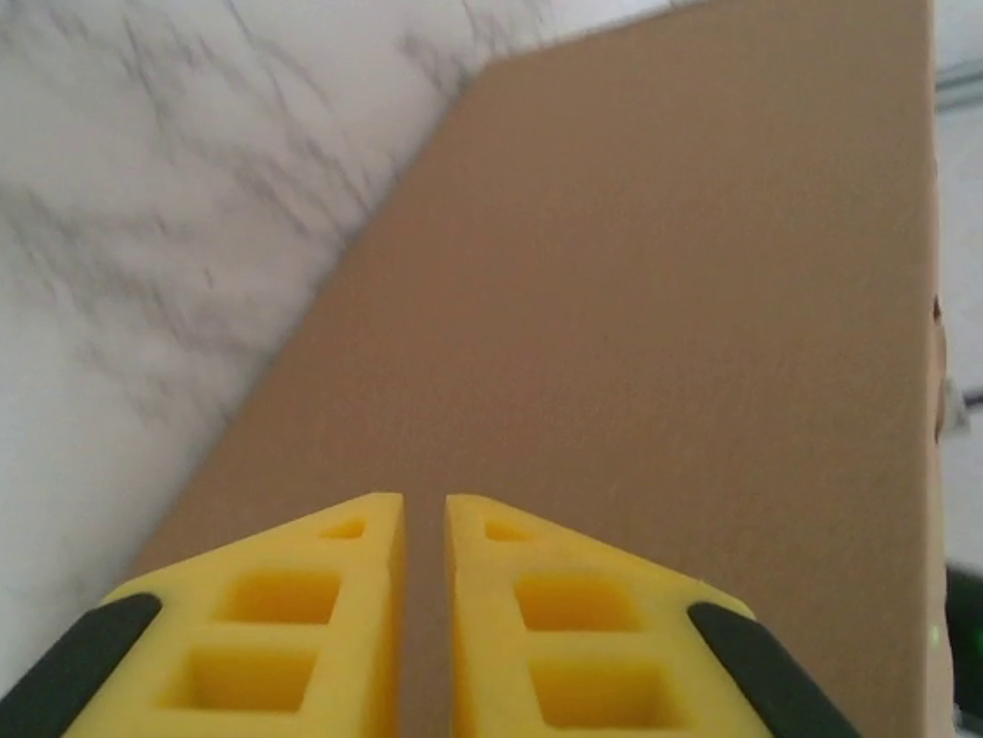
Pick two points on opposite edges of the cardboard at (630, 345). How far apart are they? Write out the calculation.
Physical span ≈ 15.5 cm
Opposite edges: (280, 355), (935, 337)
Span in pixels = √((935 − 280)² + (355 − 337)²) = 655 px
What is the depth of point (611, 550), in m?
0.07
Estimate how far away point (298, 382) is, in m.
0.19
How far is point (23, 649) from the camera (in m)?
0.15
